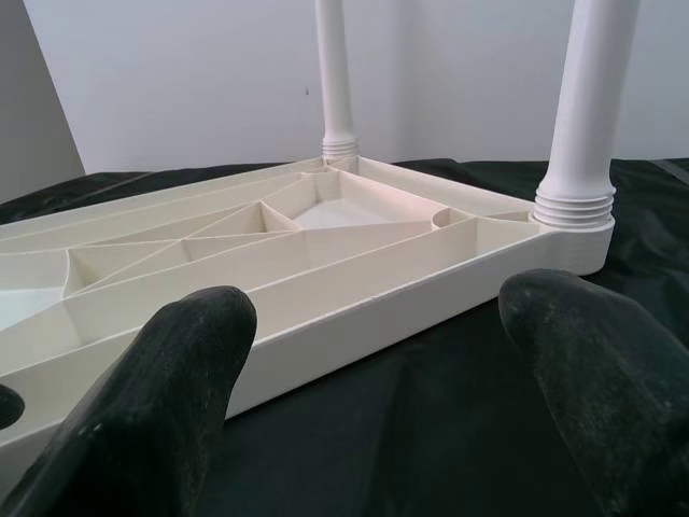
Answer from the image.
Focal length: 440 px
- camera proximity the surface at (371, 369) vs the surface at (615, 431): The surface at (615, 431)
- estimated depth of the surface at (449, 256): 0.300 m
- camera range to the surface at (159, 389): 0.062 m
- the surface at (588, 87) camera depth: 0.252 m
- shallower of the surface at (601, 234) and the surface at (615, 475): The surface at (615, 475)
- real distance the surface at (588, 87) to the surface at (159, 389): 0.277 m
